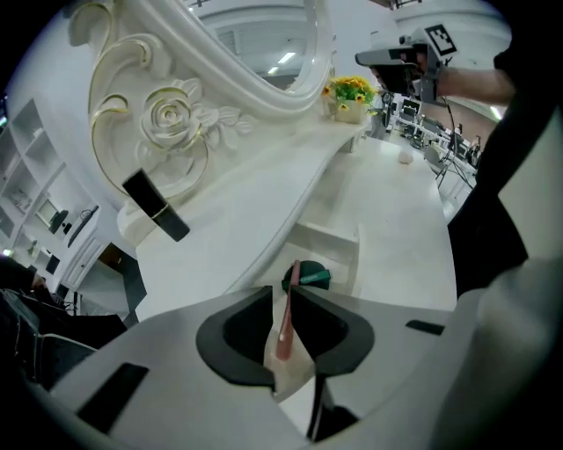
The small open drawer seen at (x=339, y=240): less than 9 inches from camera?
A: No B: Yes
B
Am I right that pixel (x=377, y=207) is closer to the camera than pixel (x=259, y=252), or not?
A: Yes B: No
B
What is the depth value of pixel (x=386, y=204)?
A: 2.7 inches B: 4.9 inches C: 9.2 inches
C
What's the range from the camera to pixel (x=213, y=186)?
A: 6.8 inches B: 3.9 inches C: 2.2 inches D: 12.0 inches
A
